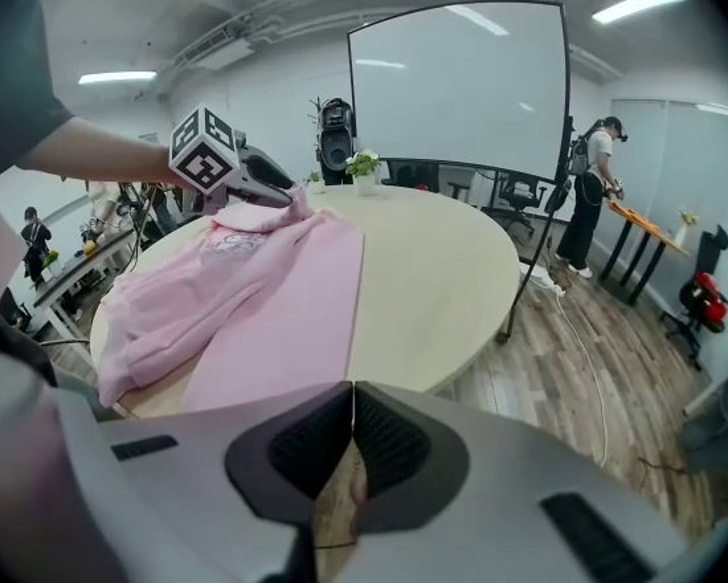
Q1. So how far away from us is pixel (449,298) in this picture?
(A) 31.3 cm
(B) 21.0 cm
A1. B

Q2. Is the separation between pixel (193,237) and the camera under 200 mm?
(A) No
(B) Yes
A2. A

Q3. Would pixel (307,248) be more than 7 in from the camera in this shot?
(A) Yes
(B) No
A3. A

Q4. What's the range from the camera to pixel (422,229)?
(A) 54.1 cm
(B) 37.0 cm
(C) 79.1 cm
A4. B

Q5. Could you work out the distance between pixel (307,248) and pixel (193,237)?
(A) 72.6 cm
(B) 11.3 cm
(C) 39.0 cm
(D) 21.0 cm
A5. C

